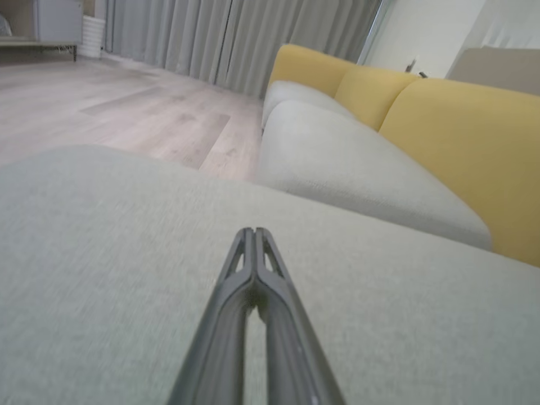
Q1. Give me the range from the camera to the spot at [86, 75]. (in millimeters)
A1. About 2006 millimeters from the camera.

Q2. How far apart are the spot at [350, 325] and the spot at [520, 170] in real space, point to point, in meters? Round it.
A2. Estimated: 0.80 meters.

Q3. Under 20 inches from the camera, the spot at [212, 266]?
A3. Yep

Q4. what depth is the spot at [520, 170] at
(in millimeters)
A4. Its depth is about 728 millimeters.

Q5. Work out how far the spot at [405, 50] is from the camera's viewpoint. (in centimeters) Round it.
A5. 220 centimeters from the camera.

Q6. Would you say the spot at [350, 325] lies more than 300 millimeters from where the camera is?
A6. Nope

